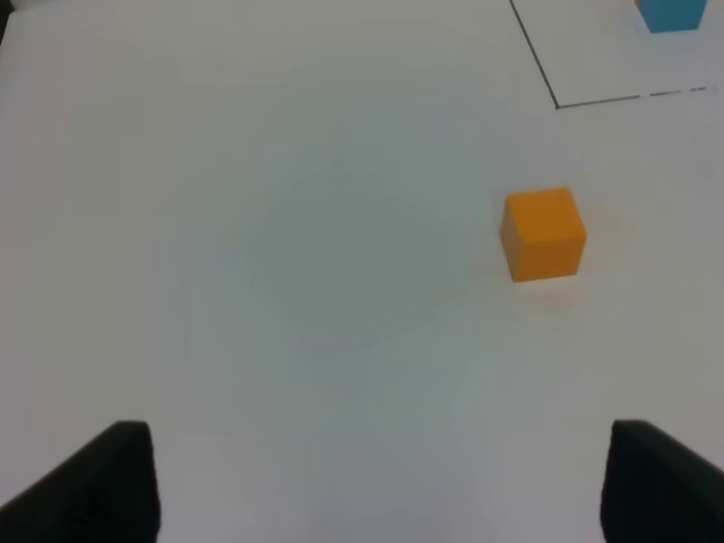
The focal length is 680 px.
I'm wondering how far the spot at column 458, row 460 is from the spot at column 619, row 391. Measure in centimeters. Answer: 9 cm
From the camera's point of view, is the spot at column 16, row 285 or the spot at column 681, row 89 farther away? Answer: The spot at column 681, row 89
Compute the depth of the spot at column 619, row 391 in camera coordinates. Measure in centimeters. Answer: 36 cm
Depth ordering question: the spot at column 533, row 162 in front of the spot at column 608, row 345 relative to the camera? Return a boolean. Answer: False
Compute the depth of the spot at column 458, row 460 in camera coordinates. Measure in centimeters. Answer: 35 cm
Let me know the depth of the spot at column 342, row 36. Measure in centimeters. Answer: 59 cm
